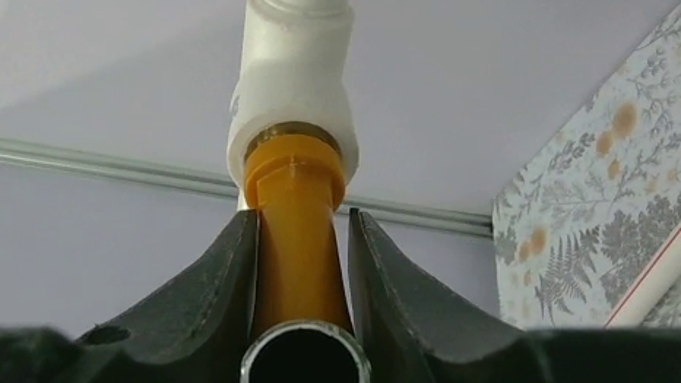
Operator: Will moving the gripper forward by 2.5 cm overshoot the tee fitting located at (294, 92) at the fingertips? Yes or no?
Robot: No
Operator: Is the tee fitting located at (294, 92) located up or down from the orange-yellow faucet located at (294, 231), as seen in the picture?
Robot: up
